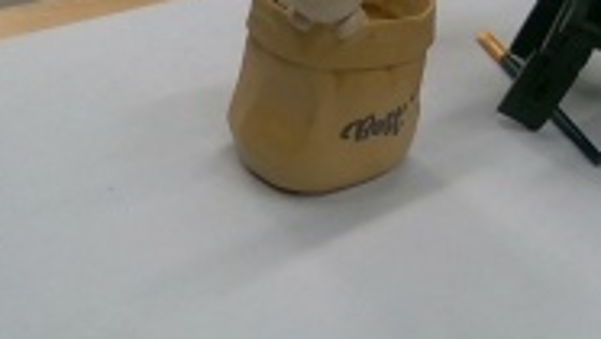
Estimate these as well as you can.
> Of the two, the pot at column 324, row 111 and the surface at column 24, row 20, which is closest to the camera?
The pot at column 324, row 111 is closer.
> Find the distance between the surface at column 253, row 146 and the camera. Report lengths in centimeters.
Roughly 29.6 cm from the viewpoint.
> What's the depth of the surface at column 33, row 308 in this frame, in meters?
Roughly 0.237 m from the viewpoint.
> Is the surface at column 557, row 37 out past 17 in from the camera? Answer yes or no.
No.
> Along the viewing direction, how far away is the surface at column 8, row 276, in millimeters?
Maybe 249 mm.
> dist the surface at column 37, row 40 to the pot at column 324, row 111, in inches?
Approximately 8.9 in.
